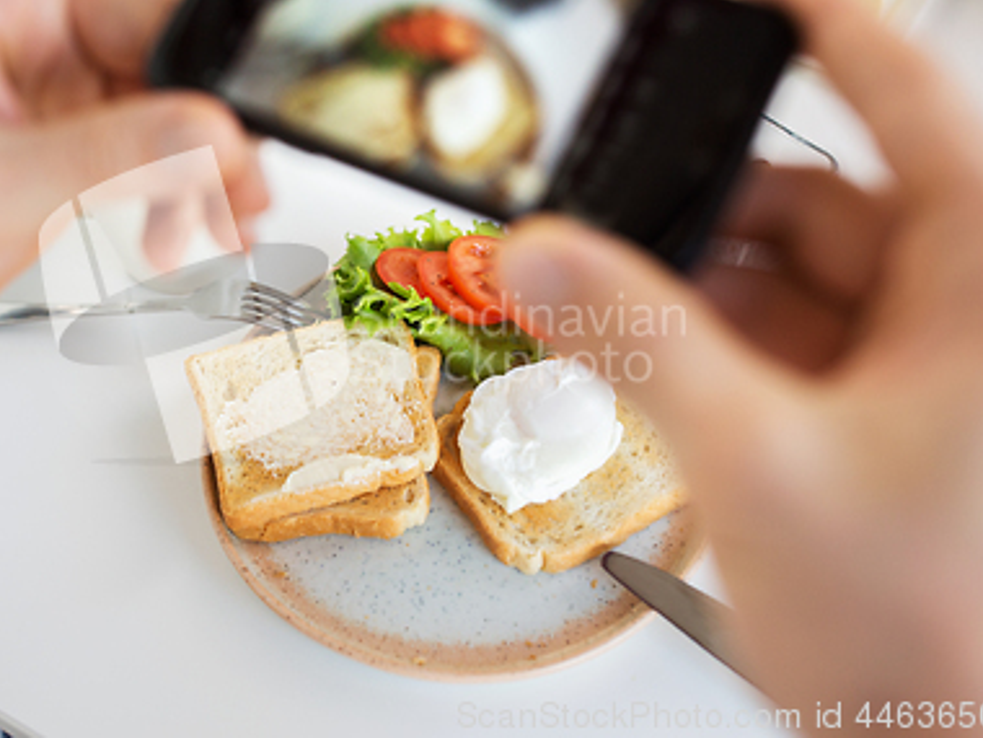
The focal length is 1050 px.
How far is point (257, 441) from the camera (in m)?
0.473
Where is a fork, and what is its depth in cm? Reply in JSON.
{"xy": [192, 304], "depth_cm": 49.7}
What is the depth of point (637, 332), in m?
0.274
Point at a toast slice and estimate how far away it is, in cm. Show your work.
Location: (311, 420)
Edge pixels: (208, 441), (425, 394)
Apparent size = sqrt((425 - 208)^2 + (441 - 394)^2) = 222 px
Real size: about 10.2 cm
Depth = focal length * real size / apparent size = 1050 * 10.2 / 222 = 48.2 cm
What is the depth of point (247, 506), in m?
0.438
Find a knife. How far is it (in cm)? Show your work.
Location: (679, 604)
Edge pixels: (609, 552), (751, 682)
Apparent size = sqrt((751 - 609)^2 + (682 - 552)^2) = 193 px
Real size: about 7.6 cm
Depth = focal length * real size / apparent size = 1050 * 7.6 / 193 = 41.3 cm
